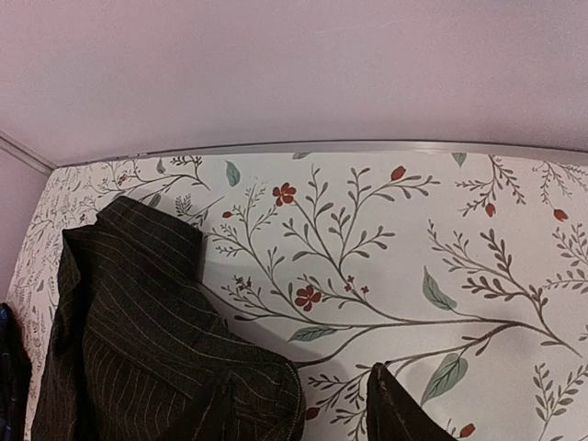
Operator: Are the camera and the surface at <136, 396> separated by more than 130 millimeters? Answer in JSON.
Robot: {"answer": true}
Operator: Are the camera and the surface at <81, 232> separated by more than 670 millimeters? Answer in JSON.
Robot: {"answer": false}
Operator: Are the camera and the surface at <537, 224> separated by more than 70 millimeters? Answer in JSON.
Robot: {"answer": true}
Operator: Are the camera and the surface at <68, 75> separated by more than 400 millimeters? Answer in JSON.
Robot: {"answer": false}
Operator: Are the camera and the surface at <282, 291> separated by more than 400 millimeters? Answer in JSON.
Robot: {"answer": false}
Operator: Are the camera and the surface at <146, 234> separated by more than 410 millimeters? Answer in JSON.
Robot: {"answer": false}
